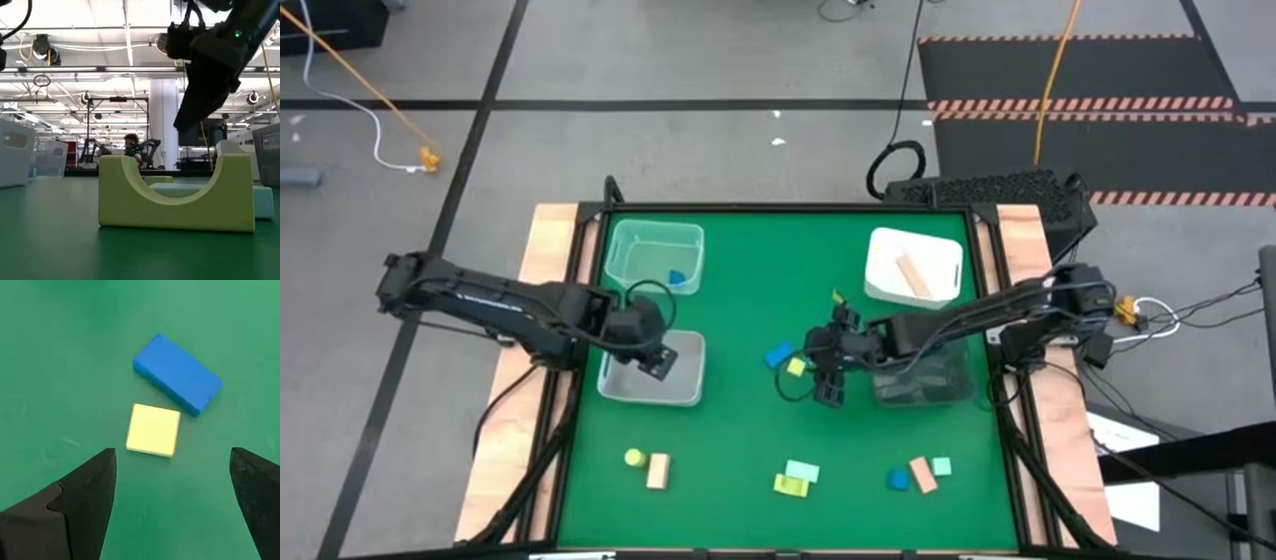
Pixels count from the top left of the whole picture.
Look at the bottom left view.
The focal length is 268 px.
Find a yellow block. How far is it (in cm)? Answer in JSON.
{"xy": [154, 430], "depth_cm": 17.2}
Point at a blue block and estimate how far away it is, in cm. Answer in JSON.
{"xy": [176, 373], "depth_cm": 18.4}
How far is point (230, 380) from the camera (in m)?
0.197
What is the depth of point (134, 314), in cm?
20.8
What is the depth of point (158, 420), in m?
0.173
